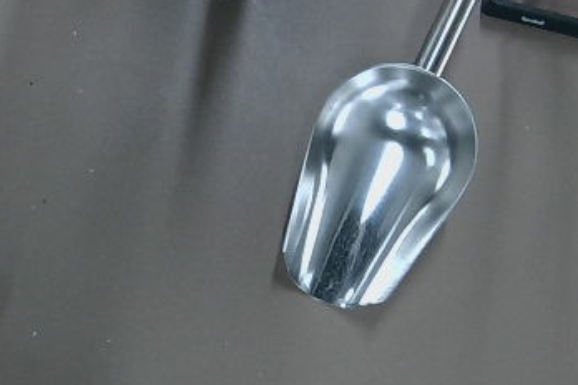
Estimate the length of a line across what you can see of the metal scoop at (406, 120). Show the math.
Actual span ≈ 9.0 cm
Edge pixels: (339, 87), (475, 155)
Span in pixels = √((475 - 339)² + (155 - 87)²) = 152 px
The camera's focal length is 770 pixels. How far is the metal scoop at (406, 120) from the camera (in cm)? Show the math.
Distance from the camera = focal length · actual span / span in pixels = 770 · 9.0 / 152 = 45.6 cm
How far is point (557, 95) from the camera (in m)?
0.514
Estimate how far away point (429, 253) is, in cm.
48.1
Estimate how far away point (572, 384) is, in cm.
47.1
